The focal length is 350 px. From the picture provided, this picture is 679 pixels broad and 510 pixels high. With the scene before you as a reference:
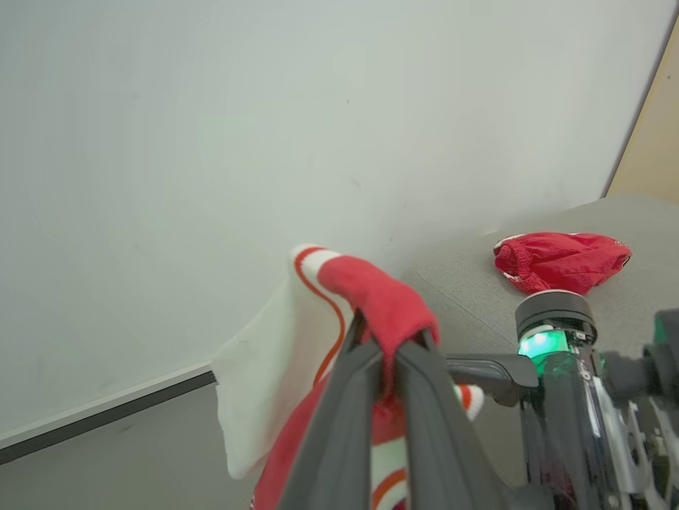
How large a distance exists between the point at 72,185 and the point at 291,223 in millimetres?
359

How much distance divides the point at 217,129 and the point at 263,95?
0.097 m

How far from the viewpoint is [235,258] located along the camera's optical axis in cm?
72.4

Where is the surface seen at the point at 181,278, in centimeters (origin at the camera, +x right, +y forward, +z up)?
(-29.8, 68.9, -4.6)

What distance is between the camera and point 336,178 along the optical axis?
759mm

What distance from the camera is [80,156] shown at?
0.535 meters

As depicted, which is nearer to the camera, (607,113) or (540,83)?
(540,83)

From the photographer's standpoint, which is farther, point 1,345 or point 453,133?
point 453,133

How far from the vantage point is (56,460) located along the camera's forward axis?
66.9 cm

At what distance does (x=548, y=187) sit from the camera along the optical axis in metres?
1.202

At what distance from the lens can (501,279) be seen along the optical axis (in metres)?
0.590

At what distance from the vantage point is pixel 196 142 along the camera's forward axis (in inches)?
23.71

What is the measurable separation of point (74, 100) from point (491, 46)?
835 millimetres

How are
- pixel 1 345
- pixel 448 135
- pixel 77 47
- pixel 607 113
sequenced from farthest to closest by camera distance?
pixel 607 113 > pixel 448 135 > pixel 1 345 > pixel 77 47

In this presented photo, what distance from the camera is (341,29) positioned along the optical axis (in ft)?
2.074

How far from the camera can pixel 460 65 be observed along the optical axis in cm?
78.5

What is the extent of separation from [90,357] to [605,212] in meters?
1.186

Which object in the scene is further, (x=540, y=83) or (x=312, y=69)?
(x=540, y=83)

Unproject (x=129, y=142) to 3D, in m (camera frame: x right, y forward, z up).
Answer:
(-0.315, 0.557, 0.169)

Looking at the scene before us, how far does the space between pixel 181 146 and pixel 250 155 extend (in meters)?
0.111

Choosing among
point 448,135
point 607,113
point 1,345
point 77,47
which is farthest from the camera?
point 607,113

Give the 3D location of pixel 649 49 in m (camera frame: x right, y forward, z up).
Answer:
(1.133, 1.135, 0.760)

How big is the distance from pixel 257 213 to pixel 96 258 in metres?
0.274
